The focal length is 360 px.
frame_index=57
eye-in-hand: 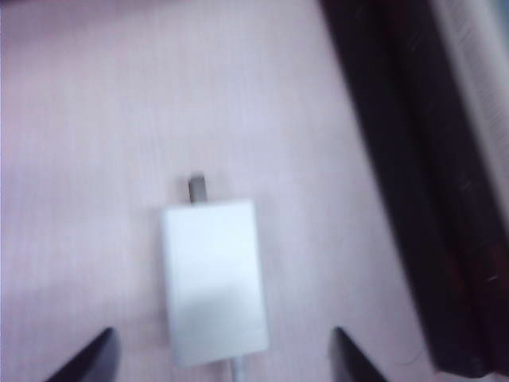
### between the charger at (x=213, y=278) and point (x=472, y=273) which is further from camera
point (x=472, y=273)

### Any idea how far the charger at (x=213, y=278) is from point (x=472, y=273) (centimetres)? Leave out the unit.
13.7

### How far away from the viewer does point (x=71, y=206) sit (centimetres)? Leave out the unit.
17.4

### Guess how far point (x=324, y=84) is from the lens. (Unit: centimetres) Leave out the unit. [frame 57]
23.0

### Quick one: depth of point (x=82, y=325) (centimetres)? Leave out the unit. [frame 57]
16.7

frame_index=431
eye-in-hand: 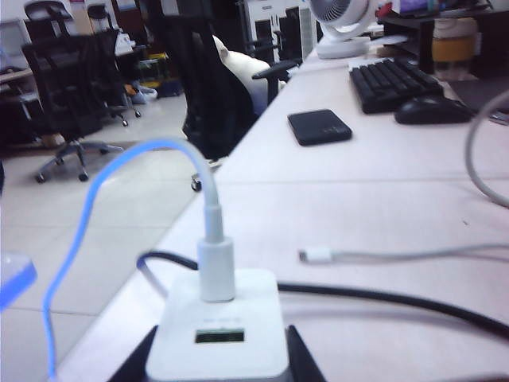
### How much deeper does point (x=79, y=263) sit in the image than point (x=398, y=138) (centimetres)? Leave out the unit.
113.7

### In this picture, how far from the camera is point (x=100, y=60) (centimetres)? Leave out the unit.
353.2

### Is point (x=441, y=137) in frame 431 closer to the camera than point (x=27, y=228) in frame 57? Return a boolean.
false

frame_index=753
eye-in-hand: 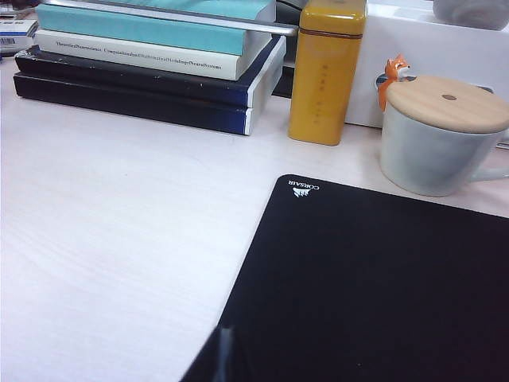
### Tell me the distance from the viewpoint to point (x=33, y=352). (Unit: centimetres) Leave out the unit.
20.3

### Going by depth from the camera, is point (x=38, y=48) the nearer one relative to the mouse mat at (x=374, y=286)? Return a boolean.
false

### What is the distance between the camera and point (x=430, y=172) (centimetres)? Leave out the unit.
31.9

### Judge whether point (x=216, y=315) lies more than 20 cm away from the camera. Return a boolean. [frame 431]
false

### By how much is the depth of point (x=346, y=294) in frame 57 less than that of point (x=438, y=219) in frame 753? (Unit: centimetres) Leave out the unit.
9.7

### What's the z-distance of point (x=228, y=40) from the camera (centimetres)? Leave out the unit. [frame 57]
21.4

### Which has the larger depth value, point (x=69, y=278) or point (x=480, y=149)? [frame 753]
point (x=480, y=149)

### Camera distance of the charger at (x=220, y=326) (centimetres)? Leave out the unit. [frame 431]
9.2

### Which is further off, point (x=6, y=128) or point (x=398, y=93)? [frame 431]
point (x=6, y=128)

